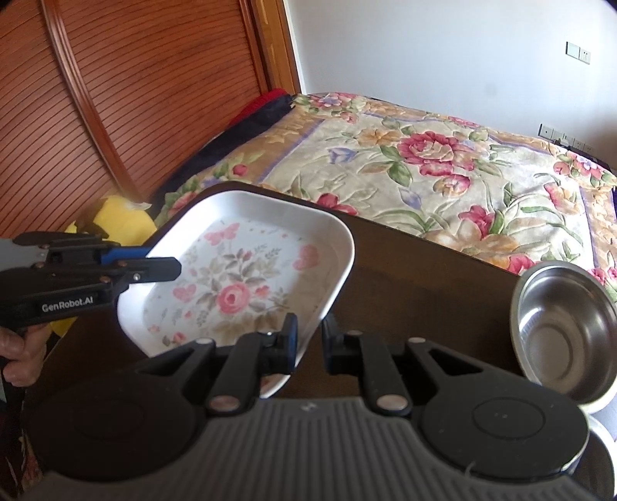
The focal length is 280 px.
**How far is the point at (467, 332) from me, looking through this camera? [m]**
~0.204 m

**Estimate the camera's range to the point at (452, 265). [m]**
~0.247 m

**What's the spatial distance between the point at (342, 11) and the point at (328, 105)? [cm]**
~100.2 cm

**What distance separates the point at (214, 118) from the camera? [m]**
~0.921 m

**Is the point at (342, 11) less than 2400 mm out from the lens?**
Yes

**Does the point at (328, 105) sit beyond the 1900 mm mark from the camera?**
No

